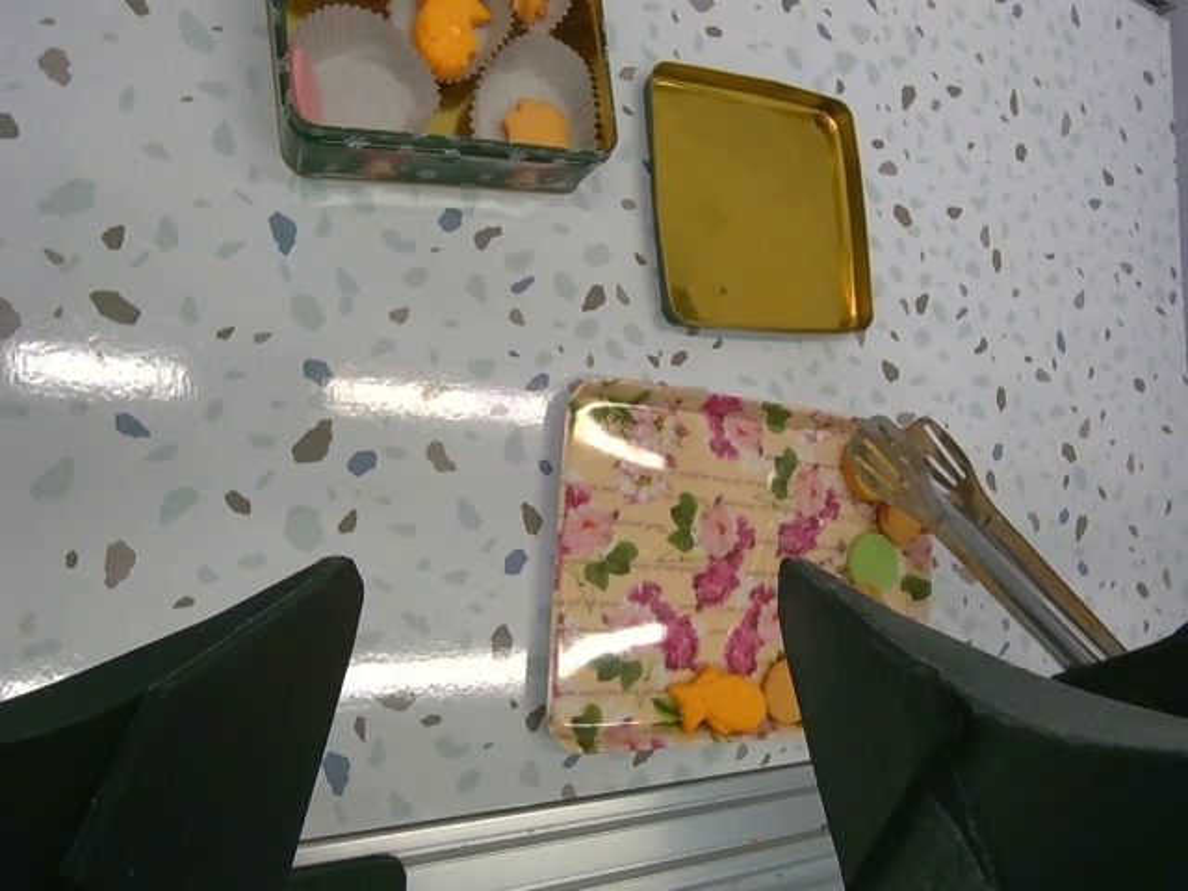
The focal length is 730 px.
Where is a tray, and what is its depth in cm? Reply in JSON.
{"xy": [756, 171], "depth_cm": 50.6}
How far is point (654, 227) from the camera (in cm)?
46.3
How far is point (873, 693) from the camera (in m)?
0.098
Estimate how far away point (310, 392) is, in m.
0.368
